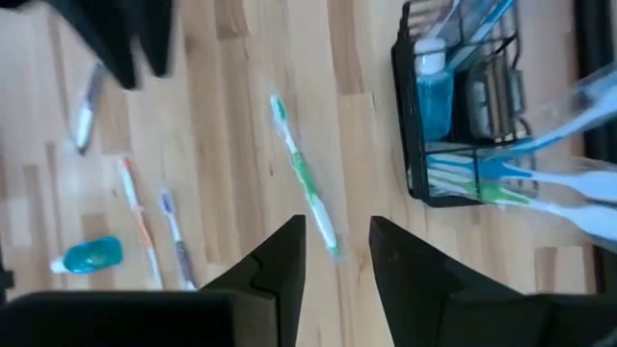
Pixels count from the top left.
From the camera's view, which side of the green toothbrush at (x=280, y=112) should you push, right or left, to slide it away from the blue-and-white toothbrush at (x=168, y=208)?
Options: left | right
left
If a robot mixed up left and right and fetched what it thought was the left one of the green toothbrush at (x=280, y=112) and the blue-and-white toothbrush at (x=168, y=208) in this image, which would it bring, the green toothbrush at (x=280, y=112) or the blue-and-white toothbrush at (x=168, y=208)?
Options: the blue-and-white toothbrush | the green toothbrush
the green toothbrush
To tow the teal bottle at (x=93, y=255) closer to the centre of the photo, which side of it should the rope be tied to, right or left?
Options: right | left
right
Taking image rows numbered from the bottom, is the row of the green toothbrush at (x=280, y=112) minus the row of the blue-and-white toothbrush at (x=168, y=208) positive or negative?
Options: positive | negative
positive
